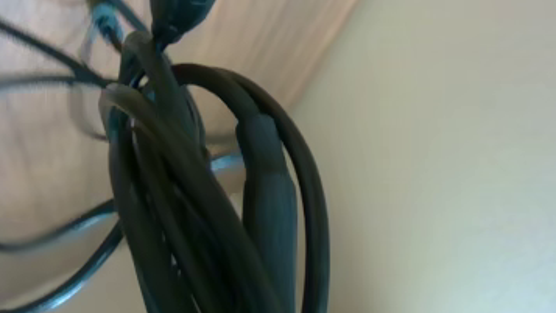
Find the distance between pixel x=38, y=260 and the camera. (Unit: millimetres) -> 731 mm.
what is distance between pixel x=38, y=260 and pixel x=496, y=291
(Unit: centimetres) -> 62 cm.
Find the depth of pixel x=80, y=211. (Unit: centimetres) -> 63 cm.
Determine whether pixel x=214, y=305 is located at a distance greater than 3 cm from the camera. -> Yep.
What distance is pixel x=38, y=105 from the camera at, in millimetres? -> 378 mm.
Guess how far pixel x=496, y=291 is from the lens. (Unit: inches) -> 20 in.
